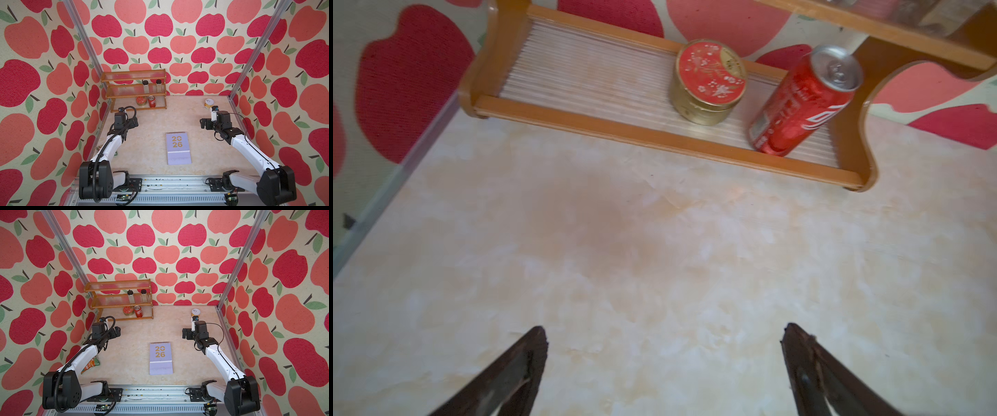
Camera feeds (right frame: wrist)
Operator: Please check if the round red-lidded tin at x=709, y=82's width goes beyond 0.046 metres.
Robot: yep
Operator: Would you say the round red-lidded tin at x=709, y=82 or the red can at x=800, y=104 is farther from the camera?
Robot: the round red-lidded tin
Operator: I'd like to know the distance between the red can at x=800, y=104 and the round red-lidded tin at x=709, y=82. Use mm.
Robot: 111 millimetres
